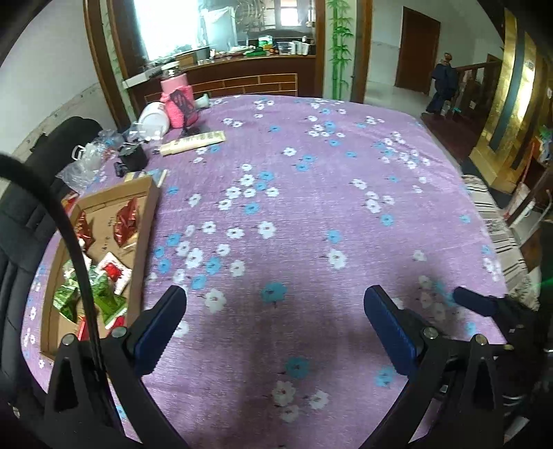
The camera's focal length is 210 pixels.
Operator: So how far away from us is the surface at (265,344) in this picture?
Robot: 6.8 in.
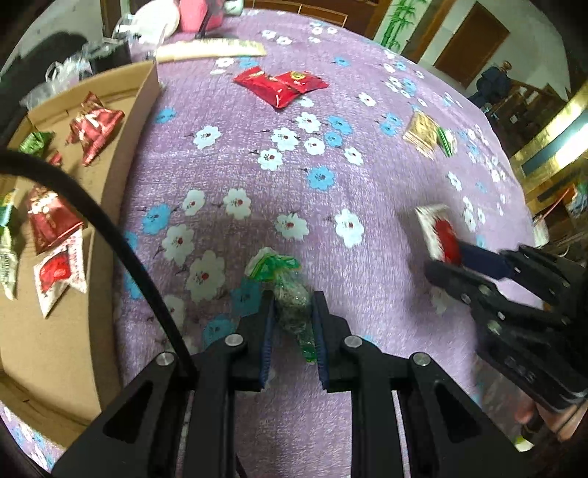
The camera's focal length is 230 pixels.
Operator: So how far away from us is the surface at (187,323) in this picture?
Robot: 4.5 in.
